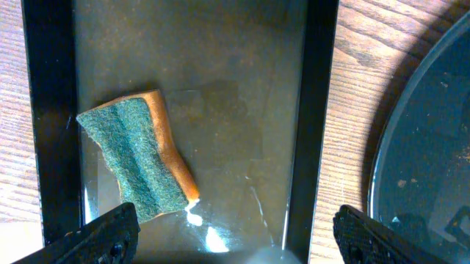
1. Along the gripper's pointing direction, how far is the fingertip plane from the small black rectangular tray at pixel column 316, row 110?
~9.1 centimeters.
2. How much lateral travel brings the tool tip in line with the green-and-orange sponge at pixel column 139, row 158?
6.8 centimeters left.
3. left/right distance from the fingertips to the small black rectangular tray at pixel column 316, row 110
5.8 centimeters right.
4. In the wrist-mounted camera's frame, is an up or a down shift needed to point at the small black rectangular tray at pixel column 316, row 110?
Up.
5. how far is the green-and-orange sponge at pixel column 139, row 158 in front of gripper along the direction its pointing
~7.3 centimeters.
